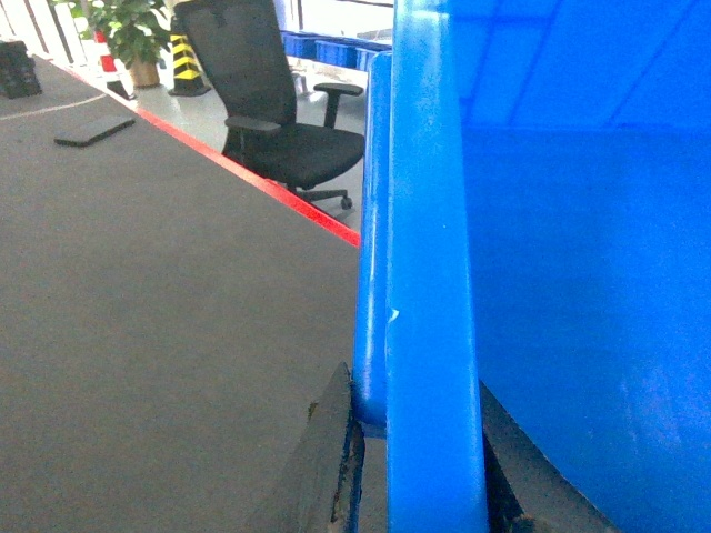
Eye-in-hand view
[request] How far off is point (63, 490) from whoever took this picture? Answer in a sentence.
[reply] Relative to the camera, point (63, 490) sits at a depth of 33.8 centimetres.
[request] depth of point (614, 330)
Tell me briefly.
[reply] Point (614, 330) lies at roughly 24.3 centimetres from the camera.
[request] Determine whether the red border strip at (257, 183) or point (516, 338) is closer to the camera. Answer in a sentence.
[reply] Between the red border strip at (257, 183) and point (516, 338), the one more in the foreground is point (516, 338).
